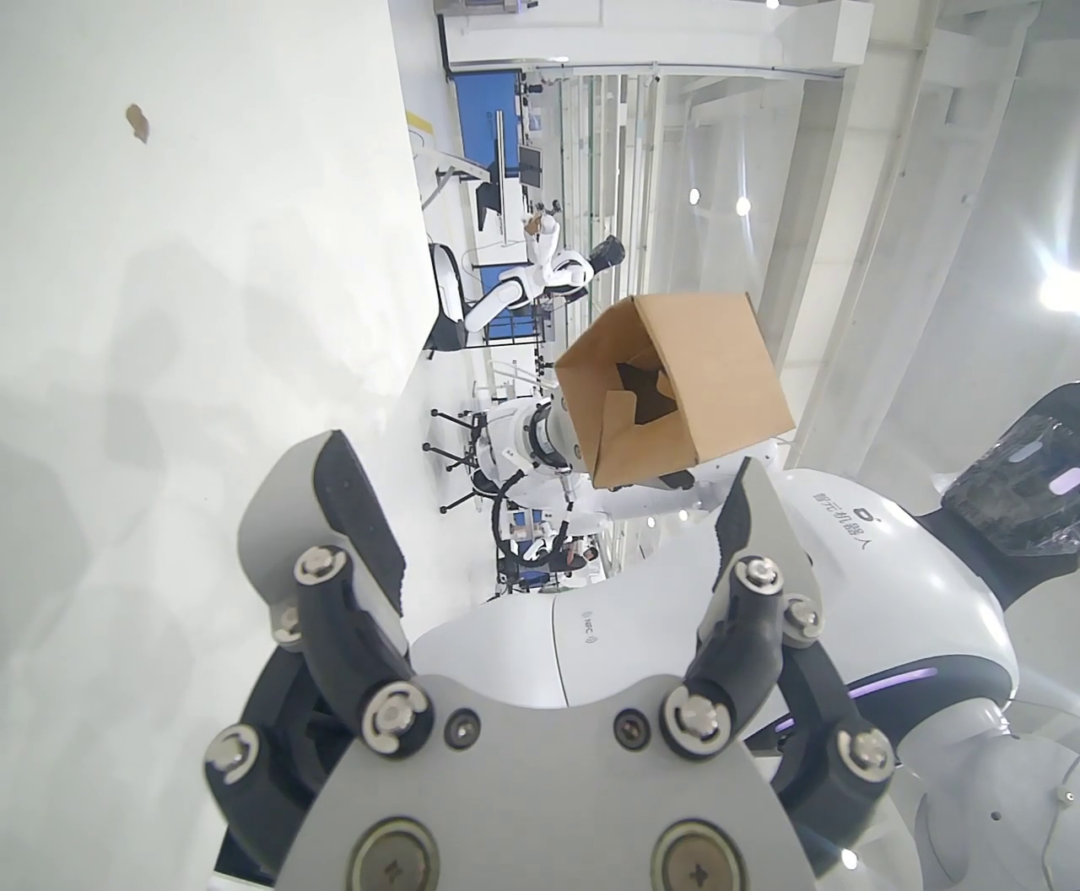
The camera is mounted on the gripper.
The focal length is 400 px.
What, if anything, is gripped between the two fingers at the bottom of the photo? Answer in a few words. Nothing, it's empty
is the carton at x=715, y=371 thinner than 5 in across yes
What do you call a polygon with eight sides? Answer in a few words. An octagon
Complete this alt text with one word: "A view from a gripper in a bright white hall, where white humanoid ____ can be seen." robots
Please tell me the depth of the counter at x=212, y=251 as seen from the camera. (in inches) 7.1 in
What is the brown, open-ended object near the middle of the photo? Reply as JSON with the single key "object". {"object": "cardboard box"}
